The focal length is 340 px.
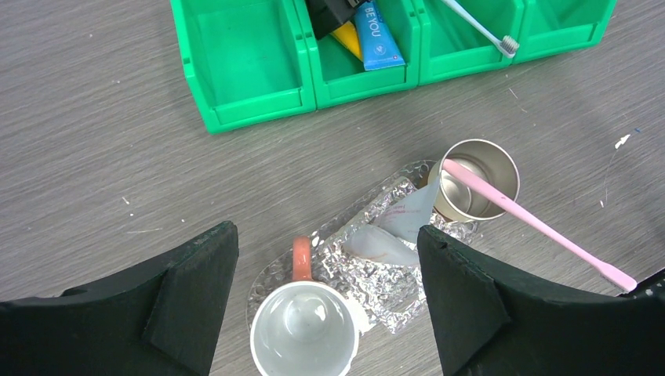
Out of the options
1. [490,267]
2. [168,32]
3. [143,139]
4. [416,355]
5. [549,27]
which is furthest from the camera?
[549,27]

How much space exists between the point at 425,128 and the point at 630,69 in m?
0.301

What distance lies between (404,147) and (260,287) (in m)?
0.227

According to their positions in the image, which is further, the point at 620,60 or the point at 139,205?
the point at 620,60

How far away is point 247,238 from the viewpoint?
369mm

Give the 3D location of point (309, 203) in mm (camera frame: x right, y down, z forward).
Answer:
(-26, 15, 382)

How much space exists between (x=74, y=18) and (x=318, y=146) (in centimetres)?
33.9

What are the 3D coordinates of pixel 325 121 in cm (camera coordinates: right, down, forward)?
(-0.8, -8.1, 40.3)

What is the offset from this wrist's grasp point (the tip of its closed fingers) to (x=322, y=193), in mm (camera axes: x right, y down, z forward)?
(-8, -15, 236)

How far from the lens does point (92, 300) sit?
62 mm

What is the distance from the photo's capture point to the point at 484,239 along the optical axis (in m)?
0.387

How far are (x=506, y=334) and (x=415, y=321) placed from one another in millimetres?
313

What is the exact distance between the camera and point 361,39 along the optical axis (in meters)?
0.380

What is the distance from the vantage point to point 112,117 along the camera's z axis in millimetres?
387

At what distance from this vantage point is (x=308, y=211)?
380 millimetres

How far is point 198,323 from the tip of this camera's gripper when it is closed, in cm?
6.3

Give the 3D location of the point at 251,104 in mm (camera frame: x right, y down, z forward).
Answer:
(-86, -91, 361)

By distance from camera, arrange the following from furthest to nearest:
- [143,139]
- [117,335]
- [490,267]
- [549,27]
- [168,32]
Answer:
1. [549,27]
2. [168,32]
3. [143,139]
4. [490,267]
5. [117,335]

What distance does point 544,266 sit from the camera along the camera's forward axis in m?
0.385

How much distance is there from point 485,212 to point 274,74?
28.6 cm

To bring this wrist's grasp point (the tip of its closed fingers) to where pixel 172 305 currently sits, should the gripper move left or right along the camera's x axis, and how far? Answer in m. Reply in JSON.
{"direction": "left", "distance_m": 0.040}

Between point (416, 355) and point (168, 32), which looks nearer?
point (416, 355)

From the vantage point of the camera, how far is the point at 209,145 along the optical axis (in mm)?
388

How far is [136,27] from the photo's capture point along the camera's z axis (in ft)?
1.352

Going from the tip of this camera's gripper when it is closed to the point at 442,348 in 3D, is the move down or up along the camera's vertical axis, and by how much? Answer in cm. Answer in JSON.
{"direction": "down", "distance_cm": 3.7}

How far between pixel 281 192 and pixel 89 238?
20.9 centimetres

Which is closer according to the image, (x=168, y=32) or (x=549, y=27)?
(x=168, y=32)
